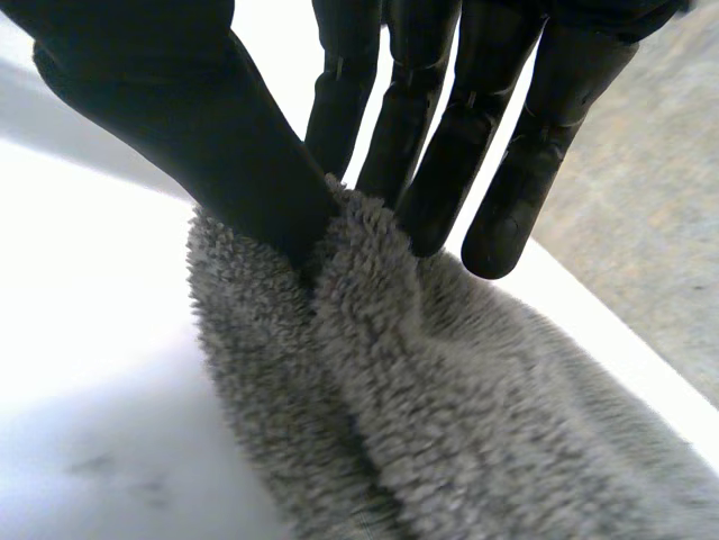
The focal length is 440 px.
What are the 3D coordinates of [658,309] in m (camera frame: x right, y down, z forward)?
(0.426, 0.061, 0.616)

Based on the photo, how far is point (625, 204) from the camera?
0.69 m

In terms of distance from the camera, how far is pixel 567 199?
0.76m

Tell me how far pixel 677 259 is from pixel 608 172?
18.2 centimetres

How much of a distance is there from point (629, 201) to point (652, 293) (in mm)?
147

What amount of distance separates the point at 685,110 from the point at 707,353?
354 mm

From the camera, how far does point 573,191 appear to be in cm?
75.8

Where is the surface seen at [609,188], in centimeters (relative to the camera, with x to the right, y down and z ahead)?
(41.0, -12.6, 71.0)

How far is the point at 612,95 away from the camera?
74.1cm

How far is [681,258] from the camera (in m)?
0.61

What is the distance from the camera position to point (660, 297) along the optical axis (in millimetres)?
618

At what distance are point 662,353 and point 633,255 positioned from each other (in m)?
0.15

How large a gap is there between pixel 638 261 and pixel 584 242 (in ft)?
0.30

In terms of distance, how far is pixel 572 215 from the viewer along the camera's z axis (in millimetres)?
750

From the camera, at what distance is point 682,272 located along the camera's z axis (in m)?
0.60

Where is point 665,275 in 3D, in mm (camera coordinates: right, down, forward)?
(437, 12, 619)

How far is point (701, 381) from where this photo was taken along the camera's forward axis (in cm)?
55.9
